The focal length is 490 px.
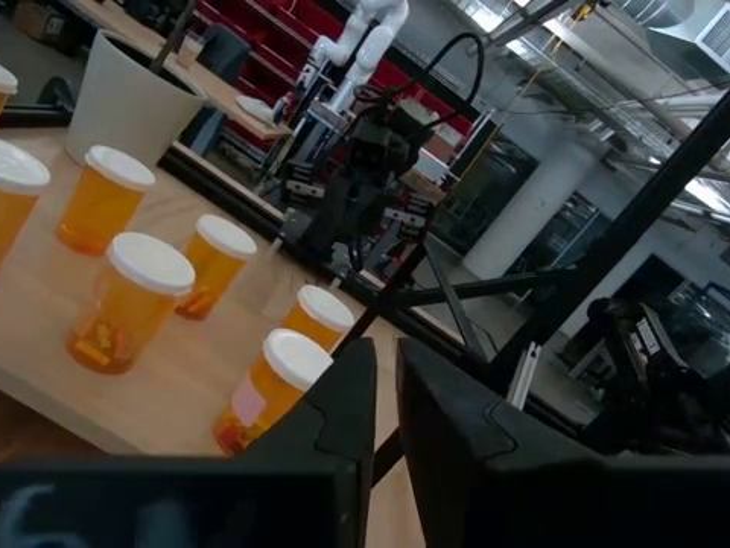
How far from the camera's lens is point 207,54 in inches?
119.84

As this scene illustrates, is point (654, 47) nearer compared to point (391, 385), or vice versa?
point (391, 385)

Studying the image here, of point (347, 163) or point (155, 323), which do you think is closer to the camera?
point (155, 323)

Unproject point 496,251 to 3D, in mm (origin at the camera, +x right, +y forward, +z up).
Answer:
(1235, 4692, 208)

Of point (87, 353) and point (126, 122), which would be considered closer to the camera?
point (87, 353)

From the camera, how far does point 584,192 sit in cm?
450.4

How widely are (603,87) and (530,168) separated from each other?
0.888 meters

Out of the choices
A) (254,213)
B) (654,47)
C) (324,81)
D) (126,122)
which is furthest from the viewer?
(654,47)

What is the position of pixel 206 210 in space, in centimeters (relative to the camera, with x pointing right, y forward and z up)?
(-22.8, 69.7, 9.0)

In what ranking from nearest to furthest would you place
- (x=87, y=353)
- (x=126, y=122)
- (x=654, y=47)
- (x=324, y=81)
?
(x=87, y=353) → (x=126, y=122) → (x=324, y=81) → (x=654, y=47)

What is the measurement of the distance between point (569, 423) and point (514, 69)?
414.8 centimetres

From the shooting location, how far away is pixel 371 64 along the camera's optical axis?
246.3cm

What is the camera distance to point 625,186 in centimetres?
447.7

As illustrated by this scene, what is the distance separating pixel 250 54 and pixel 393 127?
303.4 cm

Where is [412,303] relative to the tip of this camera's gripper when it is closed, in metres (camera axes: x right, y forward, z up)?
(0.070, 0.682, -0.027)

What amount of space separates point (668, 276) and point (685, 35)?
2164 mm

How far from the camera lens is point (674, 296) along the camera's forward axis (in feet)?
14.823

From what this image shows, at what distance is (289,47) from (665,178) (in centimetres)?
315.0

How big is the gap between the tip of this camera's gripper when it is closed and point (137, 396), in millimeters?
202

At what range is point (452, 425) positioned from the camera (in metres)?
0.070

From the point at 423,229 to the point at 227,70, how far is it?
297.2cm

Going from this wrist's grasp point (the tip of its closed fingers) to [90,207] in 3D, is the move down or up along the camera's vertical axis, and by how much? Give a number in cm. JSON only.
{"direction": "up", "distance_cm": 6.5}

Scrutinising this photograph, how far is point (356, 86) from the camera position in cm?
254.2

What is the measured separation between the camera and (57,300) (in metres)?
0.279

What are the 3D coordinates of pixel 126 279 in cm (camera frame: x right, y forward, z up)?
(-11.5, 23.3, -0.3)

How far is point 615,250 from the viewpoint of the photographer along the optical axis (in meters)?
0.743

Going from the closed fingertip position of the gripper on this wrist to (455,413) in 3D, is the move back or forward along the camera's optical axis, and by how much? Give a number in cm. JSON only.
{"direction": "back", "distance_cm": 3.8}
